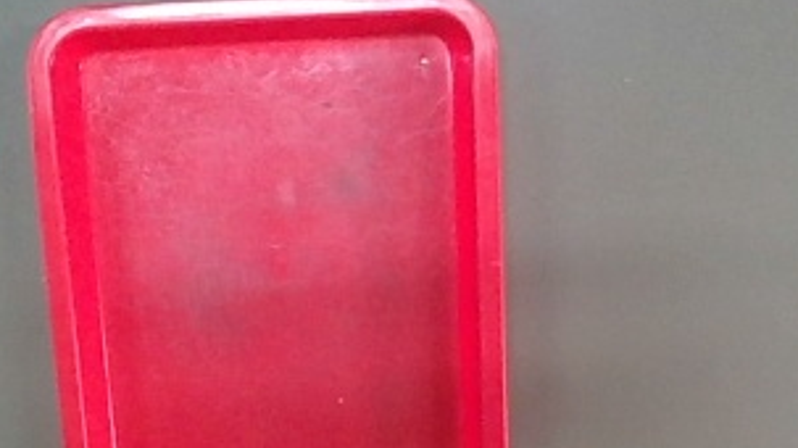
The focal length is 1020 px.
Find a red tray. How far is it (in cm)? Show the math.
Pixel: (267, 169)
Edge pixels: (47, 284), (502, 267)
Apparent span = sqrt((502 - 47)^2 + (284 - 267)^2) = 455 px
Real span ≈ 26.4 cm
Depth = focal length * real span / apparent span = 1020 * 26.4 / 455 = 59.2 cm
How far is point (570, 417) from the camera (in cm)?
63.2
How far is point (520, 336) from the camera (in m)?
0.623
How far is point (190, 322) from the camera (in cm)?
62.2
